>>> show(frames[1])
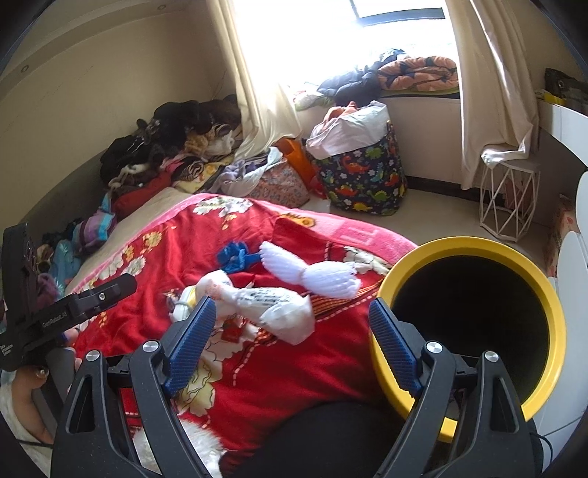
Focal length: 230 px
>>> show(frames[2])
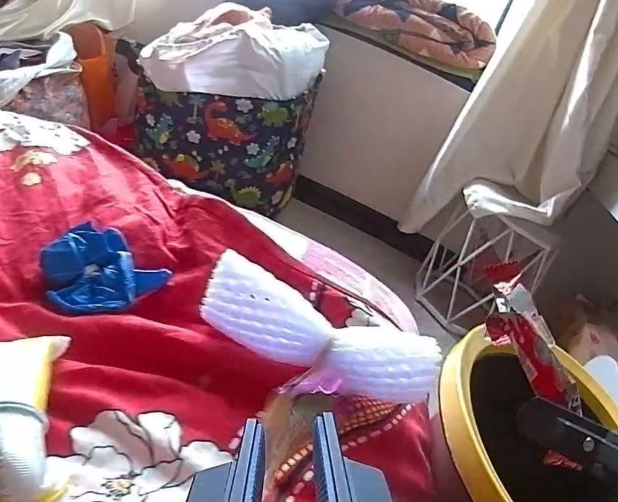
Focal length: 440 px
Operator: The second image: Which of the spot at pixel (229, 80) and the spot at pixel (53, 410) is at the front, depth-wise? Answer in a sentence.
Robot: Of the spot at pixel (53, 410) and the spot at pixel (229, 80), the one nearer the lens is the spot at pixel (53, 410).
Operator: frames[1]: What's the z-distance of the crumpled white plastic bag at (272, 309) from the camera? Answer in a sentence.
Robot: The camera sees the crumpled white plastic bag at (272, 309) at a depth of 214mm.
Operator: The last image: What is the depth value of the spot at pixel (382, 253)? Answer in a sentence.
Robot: From the lens, the spot at pixel (382, 253) is about 1555mm away.
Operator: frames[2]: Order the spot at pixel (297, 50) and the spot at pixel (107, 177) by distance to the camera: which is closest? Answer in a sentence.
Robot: Comparing the spot at pixel (297, 50) with the spot at pixel (107, 177), the nearer to the camera is the spot at pixel (107, 177).
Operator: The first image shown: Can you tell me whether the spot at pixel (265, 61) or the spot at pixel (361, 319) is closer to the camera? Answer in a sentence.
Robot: The nearer to the camera, of the spot at pixel (265, 61) and the spot at pixel (361, 319), is the spot at pixel (361, 319).
